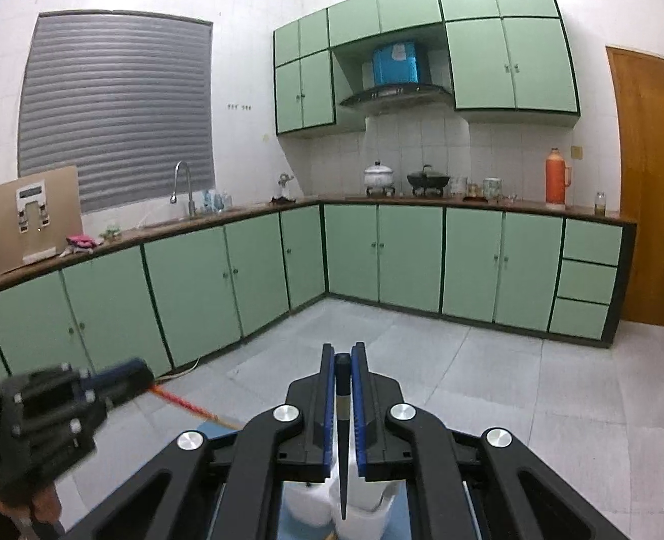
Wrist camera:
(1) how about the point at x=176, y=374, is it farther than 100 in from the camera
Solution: No
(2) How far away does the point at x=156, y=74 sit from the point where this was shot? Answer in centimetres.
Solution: 157.0 cm
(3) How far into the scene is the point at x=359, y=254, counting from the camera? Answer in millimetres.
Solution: 2266 mm
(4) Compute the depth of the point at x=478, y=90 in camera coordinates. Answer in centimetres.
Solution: 150.4 cm
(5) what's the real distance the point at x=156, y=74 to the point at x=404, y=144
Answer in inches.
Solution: 78.6 in
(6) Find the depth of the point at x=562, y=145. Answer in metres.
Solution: 1.614 m
